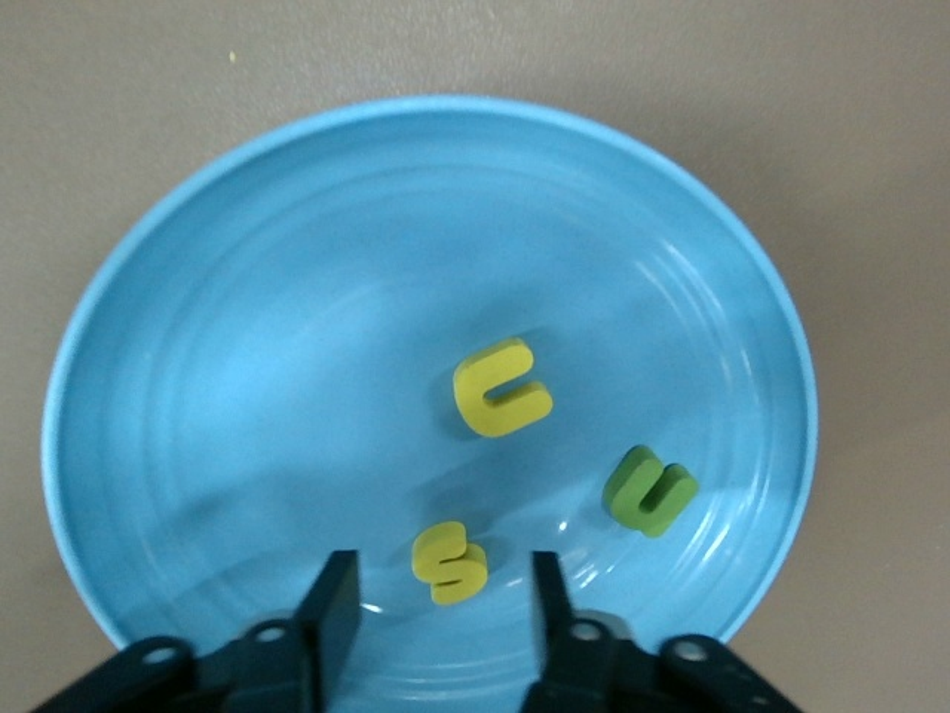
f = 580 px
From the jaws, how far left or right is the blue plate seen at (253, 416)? Left by 5 centimetres.
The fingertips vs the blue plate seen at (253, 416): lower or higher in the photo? Lower.
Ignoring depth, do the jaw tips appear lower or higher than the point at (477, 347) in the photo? Lower.
